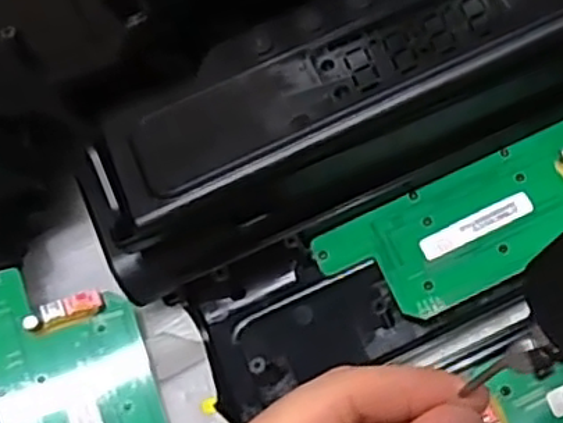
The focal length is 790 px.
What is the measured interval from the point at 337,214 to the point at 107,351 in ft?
0.344

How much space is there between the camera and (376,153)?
1.152 ft

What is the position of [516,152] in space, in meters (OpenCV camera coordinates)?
(0.101, -0.026, 0.327)

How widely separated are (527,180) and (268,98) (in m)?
0.111

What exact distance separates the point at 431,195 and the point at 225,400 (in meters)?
0.115

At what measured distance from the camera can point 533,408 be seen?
0.278 meters

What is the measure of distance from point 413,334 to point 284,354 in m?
0.052

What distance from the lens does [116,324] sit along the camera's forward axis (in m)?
0.341

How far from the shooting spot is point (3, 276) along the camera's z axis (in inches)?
13.69

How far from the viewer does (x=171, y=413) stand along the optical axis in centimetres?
32.9

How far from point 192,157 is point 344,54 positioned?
0.224 ft

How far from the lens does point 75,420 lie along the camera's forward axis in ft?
1.067

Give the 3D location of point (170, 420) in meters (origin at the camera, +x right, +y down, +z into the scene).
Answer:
(-0.040, 0.082, 0.328)

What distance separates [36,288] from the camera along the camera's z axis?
36.7 cm

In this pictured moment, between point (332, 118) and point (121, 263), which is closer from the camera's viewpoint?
point (332, 118)

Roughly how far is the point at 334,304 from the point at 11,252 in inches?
5.23

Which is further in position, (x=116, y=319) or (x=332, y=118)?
(x=116, y=319)

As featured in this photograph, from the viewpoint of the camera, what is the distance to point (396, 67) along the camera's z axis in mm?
297

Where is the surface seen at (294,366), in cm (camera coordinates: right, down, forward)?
(0.7, 6.2, 32.1)

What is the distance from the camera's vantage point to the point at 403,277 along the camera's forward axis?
0.316 m
